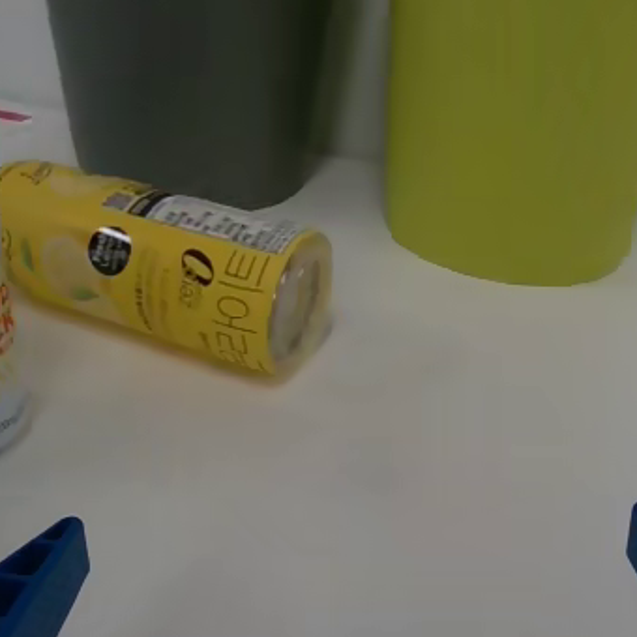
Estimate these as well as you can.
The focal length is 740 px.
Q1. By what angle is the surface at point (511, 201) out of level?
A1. About 86°.

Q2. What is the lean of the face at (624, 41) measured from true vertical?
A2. About 6°.

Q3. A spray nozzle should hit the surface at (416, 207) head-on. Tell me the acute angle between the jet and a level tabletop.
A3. About 5°.

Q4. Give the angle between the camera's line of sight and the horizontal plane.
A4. About 30°.

